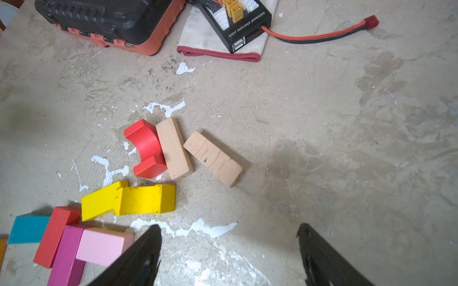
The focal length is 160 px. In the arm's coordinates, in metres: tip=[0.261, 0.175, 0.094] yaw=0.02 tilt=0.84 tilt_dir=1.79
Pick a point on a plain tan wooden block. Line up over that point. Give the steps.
Plain tan wooden block: at (204, 150)
Going straight down, the gripper lands at: (244, 221)
Gap right in the image ≈ -0.042 m
Gap up in the image ≈ 0.072 m
Image right, in the arm's axes = (cos(yaw), sin(yaw)) = (cos(0.02), sin(0.02)) = (1.000, 0.020)
Image up, in the arm's axes = (-sin(yaw), cos(yaw)) = (-0.020, 1.000)
Move = gap right · image right + gap up · image up = -0.042 · (1.000, 0.020) + 0.072 · (-0.020, 1.000) = (-0.043, 0.071) m
Target = tip + move = (0.261, 0.175) + (-0.043, 0.071) = (0.218, 0.246) m
Length of the move = √((-0.043)² + 0.071²) = 0.083 m
Lined up already (within 0.02 m)? 0.083 ≥ 0.02, so no
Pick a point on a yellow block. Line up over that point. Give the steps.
Yellow block: at (97, 203)
Going straight down, the gripper lands at: (244, 221)
Gap right in the image ≈ -0.183 m
Gap up in the image ≈ 0.019 m
Image right, in the arm's axes = (cos(yaw), sin(yaw)) = (cos(0.02), sin(0.02)) = (1.000, 0.020)
Image up, in the arm's axes = (-sin(yaw), cos(yaw)) = (-0.020, 1.000)
Move = gap right · image right + gap up · image up = -0.183 · (1.000, 0.020) + 0.019 · (-0.020, 1.000) = (-0.183, 0.015) m
Target = tip + move = (0.261, 0.175) + (-0.183, 0.015) = (0.078, 0.190) m
Length of the move = √((-0.183)² + 0.015²) = 0.184 m
Lined up already (within 0.02 m)? 0.184 ≥ 0.02, so no
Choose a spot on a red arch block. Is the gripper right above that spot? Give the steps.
Red arch block: at (140, 133)
Going straight down, the gripper lands at: (244, 221)
Gap right in the image ≈ -0.125 m
Gap up in the image ≈ 0.097 m
Image right, in the arm's axes = (cos(yaw), sin(yaw)) = (cos(0.02), sin(0.02)) = (1.000, 0.020)
Image up, in the arm's axes = (-sin(yaw), cos(yaw)) = (-0.020, 1.000)
Move = gap right · image right + gap up · image up = -0.125 · (1.000, 0.020) + 0.097 · (-0.020, 1.000) = (-0.127, 0.095) m
Target = tip + move = (0.261, 0.175) + (-0.127, 0.095) = (0.134, 0.270) m
Length of the move = √((-0.127)² + 0.095²) = 0.159 m
Lined up (within 0.02 m)? 0.159 ≥ 0.02, so no
